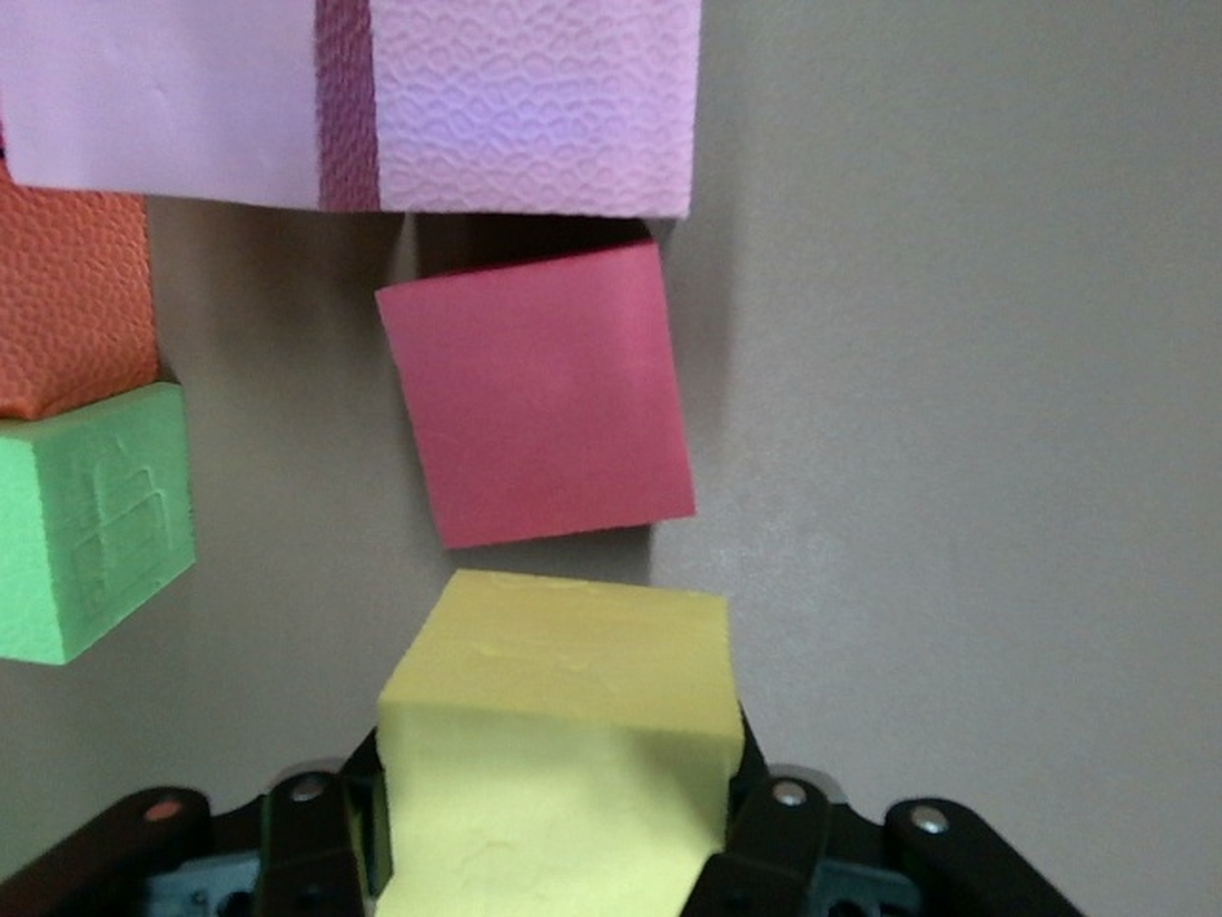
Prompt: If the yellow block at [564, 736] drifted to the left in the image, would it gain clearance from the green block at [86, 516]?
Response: no

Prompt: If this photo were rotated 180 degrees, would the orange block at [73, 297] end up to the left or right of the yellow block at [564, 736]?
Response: right

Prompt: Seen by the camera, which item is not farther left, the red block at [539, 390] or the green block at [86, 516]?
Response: the red block

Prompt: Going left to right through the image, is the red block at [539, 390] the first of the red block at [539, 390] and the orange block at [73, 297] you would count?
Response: no

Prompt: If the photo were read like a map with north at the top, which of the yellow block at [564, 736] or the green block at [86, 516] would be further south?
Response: the yellow block

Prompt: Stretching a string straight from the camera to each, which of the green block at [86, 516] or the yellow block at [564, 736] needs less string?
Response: the yellow block

